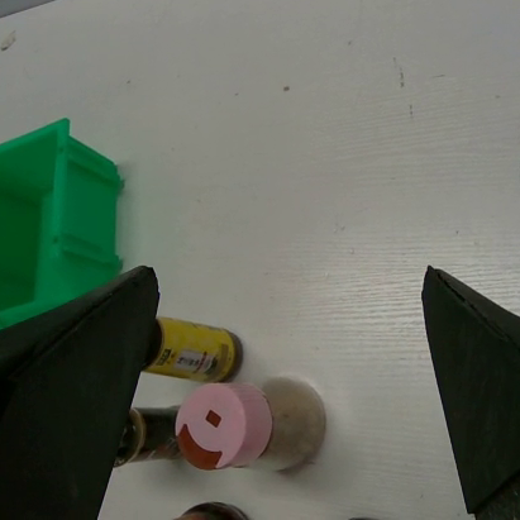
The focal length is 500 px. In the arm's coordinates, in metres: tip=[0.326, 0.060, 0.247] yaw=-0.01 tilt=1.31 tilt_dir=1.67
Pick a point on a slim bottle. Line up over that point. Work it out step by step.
Slim bottle: pixel (232, 424)
Where the gripper would land: (425, 367)
Offset right in the picture ≈ -0.092 m
Offset up in the picture ≈ -0.039 m
Picture right, in the arm's axes = (cos(yaw), sin(yaw)) = (cos(-0.01), sin(-0.01)) = (1.000, -0.010)
Picture up, in the arm's axes = (-sin(yaw), cos(yaw)) = (0.010, 1.000)
Move = offset right × picture right + offset up × picture up = -0.092 × (1.000, -0.010) + (-0.039) × (0.010, 1.000) = (-0.092, -0.038) m
Goal = tip + move = (0.326, 0.060) + (-0.092, -0.038) = (0.234, 0.022) m
Distance to move = √((-0.092)² + (-0.038)²) = 0.100 m
Already lined up (within 0.02 m)? 0.100 ≥ 0.02, so no
